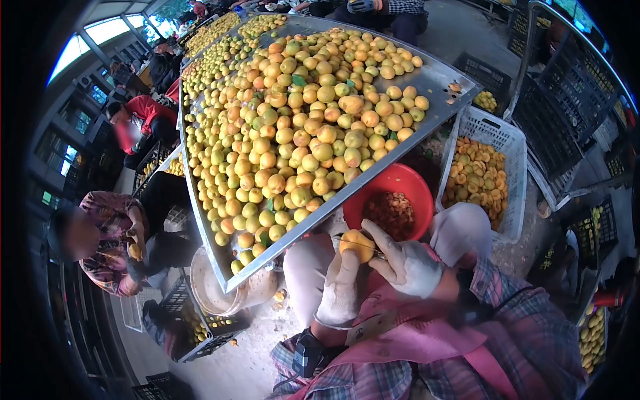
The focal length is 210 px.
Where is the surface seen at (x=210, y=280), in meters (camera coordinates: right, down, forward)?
(-0.562, 0.350, 0.739)

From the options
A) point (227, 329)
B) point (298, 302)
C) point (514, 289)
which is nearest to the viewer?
point (514, 289)

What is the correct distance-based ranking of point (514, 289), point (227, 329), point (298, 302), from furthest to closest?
point (227, 329)
point (298, 302)
point (514, 289)

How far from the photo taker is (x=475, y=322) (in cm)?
21.4

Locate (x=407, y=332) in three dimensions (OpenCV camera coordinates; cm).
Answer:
(9.9, 18.3, 23.0)

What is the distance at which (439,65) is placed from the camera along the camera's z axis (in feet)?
1.89

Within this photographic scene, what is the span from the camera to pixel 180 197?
1.02 metres

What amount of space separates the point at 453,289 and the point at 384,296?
0.19m

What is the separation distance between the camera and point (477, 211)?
40.4 centimetres

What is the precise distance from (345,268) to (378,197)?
0.65 metres

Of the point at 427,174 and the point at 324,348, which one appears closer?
the point at 324,348

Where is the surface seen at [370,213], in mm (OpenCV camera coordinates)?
(142, 51, 849)

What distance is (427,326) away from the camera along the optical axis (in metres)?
0.24

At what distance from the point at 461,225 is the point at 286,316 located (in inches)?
32.70

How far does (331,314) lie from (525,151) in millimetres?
920

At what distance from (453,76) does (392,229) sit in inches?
25.93

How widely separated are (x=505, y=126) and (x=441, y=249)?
2.255 feet

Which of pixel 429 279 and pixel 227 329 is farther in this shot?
pixel 227 329

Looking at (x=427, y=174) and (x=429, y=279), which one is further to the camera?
(x=427, y=174)

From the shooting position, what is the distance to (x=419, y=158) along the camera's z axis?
91.5 centimetres

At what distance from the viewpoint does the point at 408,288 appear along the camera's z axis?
26.7 cm

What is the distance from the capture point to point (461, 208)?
1.411 ft

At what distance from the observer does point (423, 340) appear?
0.20 meters
